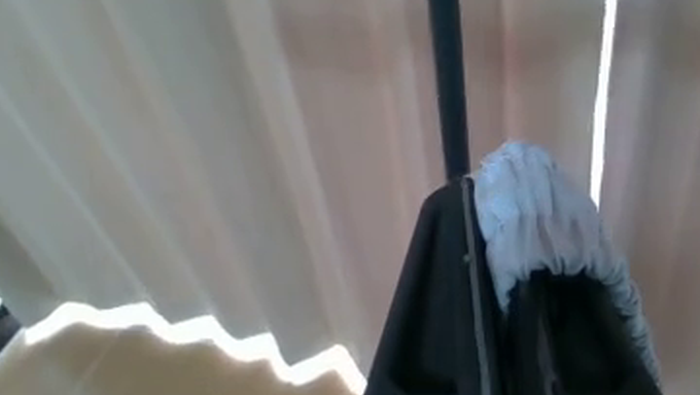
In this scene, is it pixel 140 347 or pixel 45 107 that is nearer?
pixel 45 107

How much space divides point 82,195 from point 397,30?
29.66 inches

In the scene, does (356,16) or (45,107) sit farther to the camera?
(45,107)

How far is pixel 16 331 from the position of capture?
65.92 inches

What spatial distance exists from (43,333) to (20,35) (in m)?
0.95

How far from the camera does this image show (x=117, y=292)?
1.49 m

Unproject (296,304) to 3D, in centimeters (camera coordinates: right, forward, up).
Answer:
(-10.4, 129.4, -21.4)

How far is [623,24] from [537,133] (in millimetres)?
192

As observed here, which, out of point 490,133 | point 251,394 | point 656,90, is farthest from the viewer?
point 251,394

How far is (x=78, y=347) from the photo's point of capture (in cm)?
162.9

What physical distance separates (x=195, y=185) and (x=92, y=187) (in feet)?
0.75

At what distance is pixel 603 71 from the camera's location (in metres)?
0.66

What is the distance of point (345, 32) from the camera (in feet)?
2.59

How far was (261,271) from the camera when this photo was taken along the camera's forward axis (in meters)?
1.23

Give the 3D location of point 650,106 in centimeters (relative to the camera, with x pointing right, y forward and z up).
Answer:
(33.2, 67.3, 10.3)

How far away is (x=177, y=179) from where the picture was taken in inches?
43.72

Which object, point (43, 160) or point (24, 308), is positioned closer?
point (43, 160)

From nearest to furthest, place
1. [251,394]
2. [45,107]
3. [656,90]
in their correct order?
[656,90] → [45,107] → [251,394]

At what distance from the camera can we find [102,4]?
89.2 centimetres

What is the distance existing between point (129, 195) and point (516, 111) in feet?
2.40

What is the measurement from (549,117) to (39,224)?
1.07m

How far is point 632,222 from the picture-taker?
79.3 cm

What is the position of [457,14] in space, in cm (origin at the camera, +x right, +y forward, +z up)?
(6.6, 38.7, 11.1)
